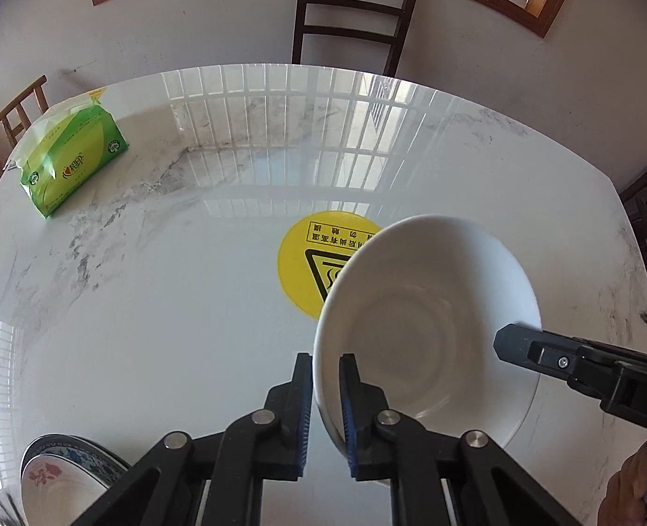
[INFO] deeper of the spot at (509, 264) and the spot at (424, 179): The spot at (424, 179)
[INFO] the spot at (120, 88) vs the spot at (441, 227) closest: The spot at (441, 227)
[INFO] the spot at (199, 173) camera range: 24.5 centimetres
